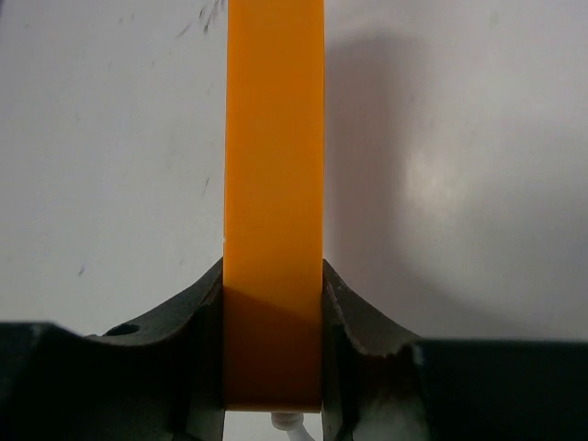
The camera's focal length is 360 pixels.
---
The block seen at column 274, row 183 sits 0.110 m from the camera.
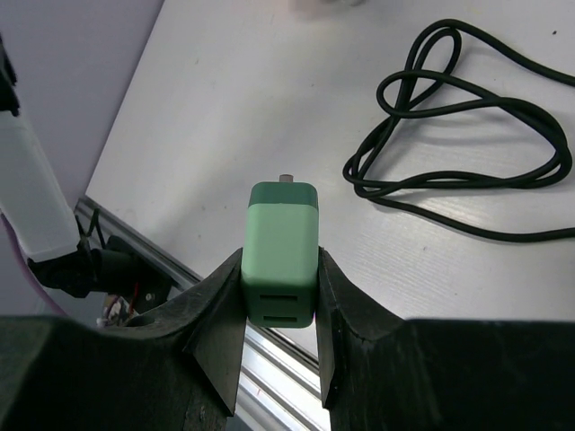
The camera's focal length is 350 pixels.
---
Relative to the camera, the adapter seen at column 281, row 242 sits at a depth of 0.121 m.
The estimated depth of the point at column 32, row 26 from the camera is 0.612 m.
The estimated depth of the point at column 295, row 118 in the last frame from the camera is 0.441 m.
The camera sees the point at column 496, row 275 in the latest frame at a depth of 0.274 m.
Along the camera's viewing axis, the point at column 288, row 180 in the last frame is 0.151 m out.
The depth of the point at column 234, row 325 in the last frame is 0.071 m.
